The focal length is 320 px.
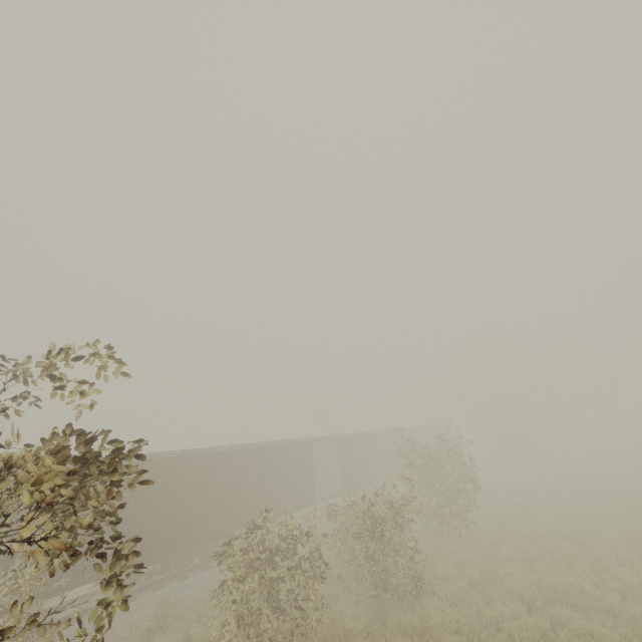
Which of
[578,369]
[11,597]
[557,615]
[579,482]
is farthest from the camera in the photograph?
[578,369]

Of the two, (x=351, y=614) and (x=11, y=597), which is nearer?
(x=11, y=597)

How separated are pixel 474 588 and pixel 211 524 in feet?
35.6

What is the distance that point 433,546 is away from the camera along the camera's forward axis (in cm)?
1516

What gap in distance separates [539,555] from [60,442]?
17.0m

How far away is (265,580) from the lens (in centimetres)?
820

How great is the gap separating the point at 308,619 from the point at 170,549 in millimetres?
8121

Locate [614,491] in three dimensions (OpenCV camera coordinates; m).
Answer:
(19.28, 11.17, 21.09)

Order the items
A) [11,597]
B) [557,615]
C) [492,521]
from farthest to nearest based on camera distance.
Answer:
[492,521] > [557,615] > [11,597]

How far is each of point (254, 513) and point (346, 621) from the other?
27.0ft

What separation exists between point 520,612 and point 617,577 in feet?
14.5

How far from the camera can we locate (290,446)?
1938 cm

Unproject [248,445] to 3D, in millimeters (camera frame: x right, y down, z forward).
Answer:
(-3990, 6851, 17609)

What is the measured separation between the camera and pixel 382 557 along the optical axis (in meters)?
9.74

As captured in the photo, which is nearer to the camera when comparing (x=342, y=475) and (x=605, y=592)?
(x=605, y=592)

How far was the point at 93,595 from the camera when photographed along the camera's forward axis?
40.8 ft

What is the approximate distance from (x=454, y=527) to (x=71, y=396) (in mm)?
17118

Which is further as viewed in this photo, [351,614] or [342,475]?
[342,475]

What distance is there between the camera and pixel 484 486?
26125 millimetres

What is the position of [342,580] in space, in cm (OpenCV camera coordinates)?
(82, 990, 1226)
